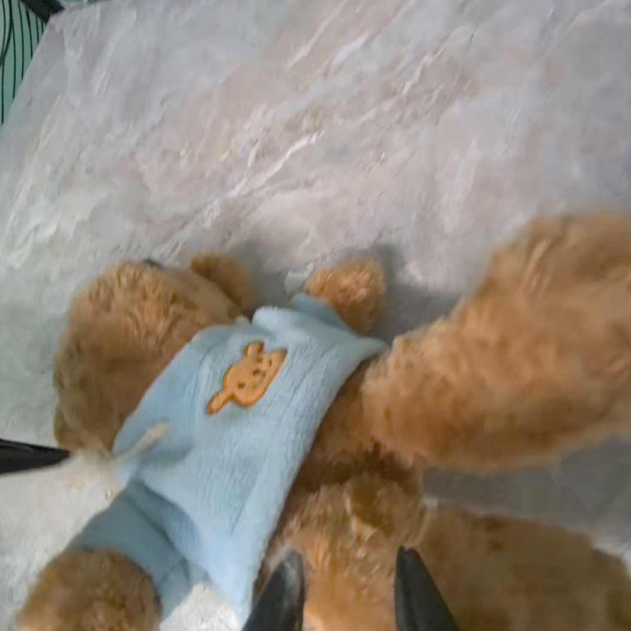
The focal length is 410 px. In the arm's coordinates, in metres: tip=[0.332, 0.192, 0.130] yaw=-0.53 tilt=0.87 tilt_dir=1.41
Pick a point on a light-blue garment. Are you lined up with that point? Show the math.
Light-blue garment: pixel (193, 516)
Where the gripper would land if it went straight down: (385, 552)
Offset right in the picture ~ -0.076 m
Offset up in the picture ~ 0.007 m
Picture right, in the arm's axes = (cos(yaw), sin(yaw)) = (cos(-0.53), sin(-0.53)) = (0.863, -0.506)
Picture up, in the arm's axes = (-sin(yaw), cos(yaw)) = (0.506, 0.863)
Move = offset right * picture right + offset up * picture up = -0.076 * (0.863, -0.506) + 0.007 * (0.506, 0.863) = (-0.062, 0.044) m
Target = tip + move = (0.332, 0.192) + (-0.062, 0.044) = (0.270, 0.236) m
Length of the move = sqrt((-0.062)**2 + 0.044**2) = 0.076 m
Lined up (within 0.02 m)? 0.076 >= 0.02, so no
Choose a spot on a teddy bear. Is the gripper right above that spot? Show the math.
Teddy bear: pixel (532, 375)
Where the gripper would land if it went straight down: (385, 552)
Offset right in the picture ~ 0.048 m
Offset up in the picture ~ 0.045 m
Picture right, in the arm's axes = (cos(yaw), sin(yaw)) = (cos(-0.53), sin(-0.53)) = (0.863, -0.506)
Picture up, in the arm's axes = (-sin(yaw), cos(yaw)) = (0.506, 0.863)
Move = offset right * picture right + offset up * picture up = 0.048 * (0.863, -0.506) + 0.045 * (0.506, 0.863) = (0.064, 0.015) m
Target = tip + move = (0.332, 0.192) + (0.064, 0.015) = (0.396, 0.207) m
Length of the move = sqrt(0.064**2 + 0.015**2) = 0.066 m
Lined up (within 0.02 m)? 0.066 >= 0.02, so no
